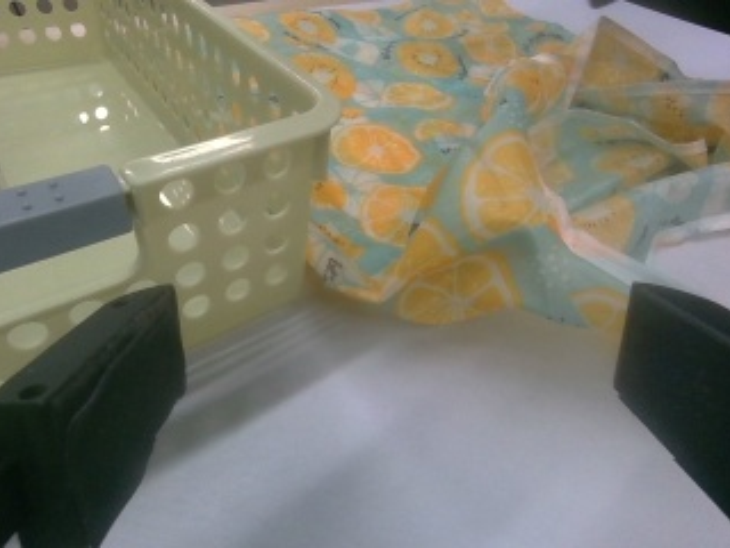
From the lens, pixel [272, 144] is about 126 mm away.
Pixel [498, 53] has a depth from the camera of 403 mm.
Comparing how far pixel [359, 279] and pixel [35, 149] are from the camera, the farther is pixel [35, 149].
Comparing pixel [103, 188] and pixel [418, 418], the smaller distance from the camera belongs to pixel [103, 188].
From the lens, pixel [334, 368] is about 181 mm away.
